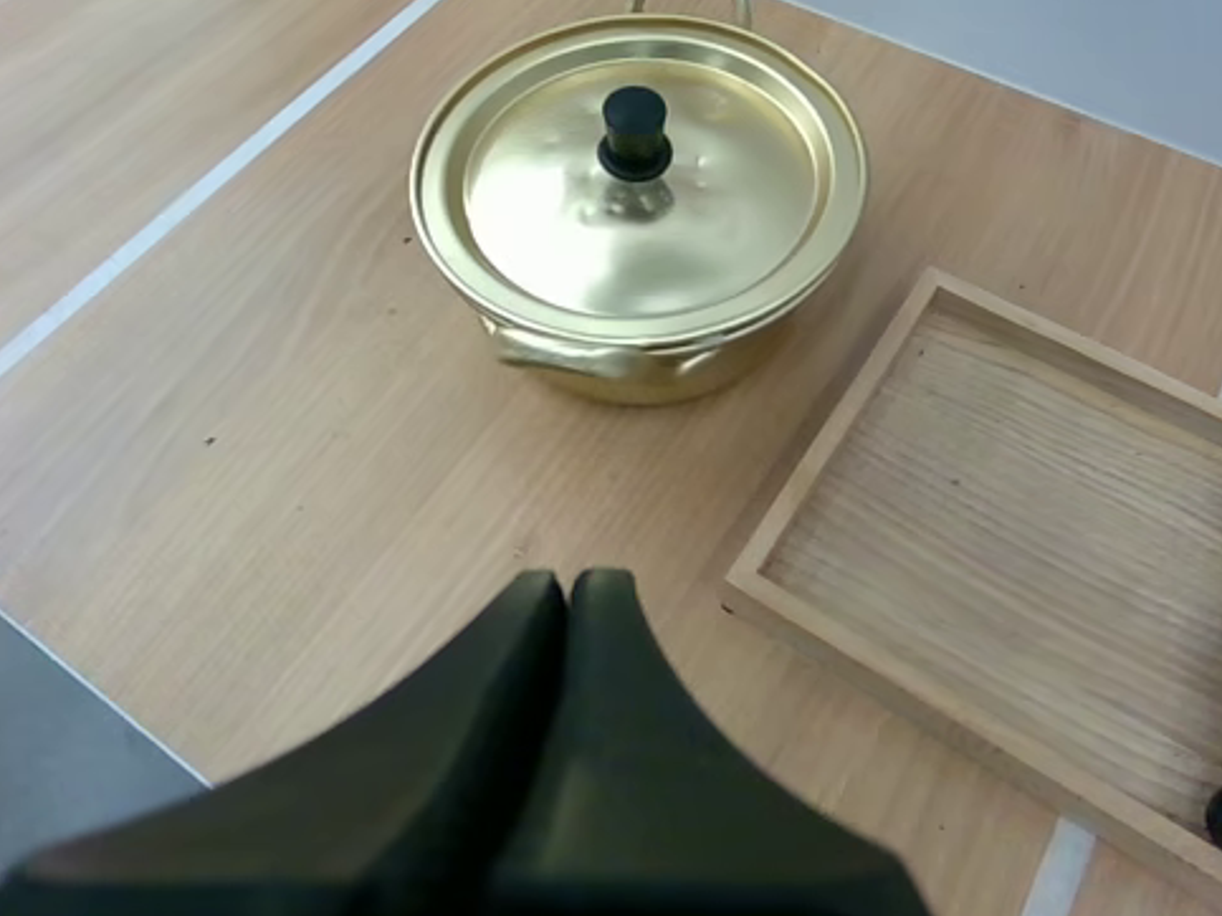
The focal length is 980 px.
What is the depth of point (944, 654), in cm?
32.8
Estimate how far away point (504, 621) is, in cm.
9.8
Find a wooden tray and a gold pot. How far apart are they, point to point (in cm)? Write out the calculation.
Wooden tray: pixel (1010, 537), depth: about 35.0 cm
Gold pot: pixel (638, 185), depth: about 35.7 cm
Difference in the image plane: about 18.4 cm
Depth difference = 35.7 - 35.0 = 0.7 cm
Total distance = sqrt(difference in the image plane^2 + depth difference^2) = sqrt(18.4^2 + 0.7^2) = 18.4 cm
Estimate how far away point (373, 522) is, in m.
0.365
